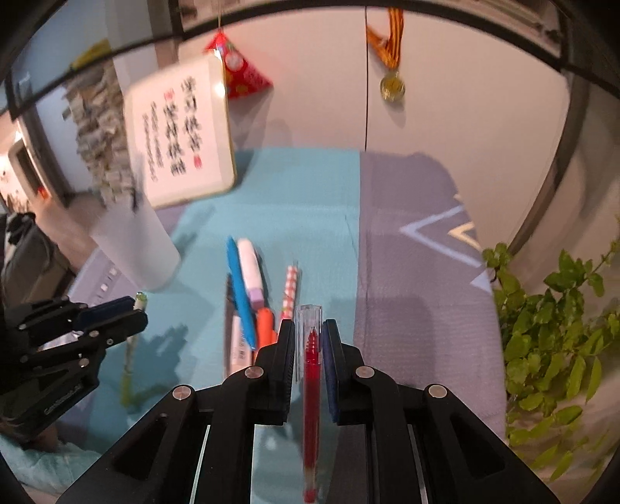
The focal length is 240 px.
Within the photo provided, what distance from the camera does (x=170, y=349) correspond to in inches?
7.62

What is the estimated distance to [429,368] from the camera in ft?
0.55

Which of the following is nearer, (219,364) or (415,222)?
(219,364)

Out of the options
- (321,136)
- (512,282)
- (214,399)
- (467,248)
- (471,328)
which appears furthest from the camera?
(321,136)

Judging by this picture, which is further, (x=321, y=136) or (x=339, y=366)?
(x=321, y=136)

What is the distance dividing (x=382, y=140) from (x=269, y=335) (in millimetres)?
538

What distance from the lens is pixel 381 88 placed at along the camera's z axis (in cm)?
41.0

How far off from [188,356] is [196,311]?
4.8 centimetres

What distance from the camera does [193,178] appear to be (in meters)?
0.33

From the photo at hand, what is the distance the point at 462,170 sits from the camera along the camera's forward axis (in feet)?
1.61

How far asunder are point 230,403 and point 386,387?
0.05 m

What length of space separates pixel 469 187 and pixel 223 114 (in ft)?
2.00

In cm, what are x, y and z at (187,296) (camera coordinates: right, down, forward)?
(-12.9, 3.4, 23.1)

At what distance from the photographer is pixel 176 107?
27.0cm

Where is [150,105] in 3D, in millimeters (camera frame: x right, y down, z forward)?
(-258, -261, 261)

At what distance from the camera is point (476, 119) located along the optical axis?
0.38 meters

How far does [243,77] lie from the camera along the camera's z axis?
1.335ft

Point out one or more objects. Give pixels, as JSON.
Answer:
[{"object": "red gel pen", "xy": [311, 388]}]
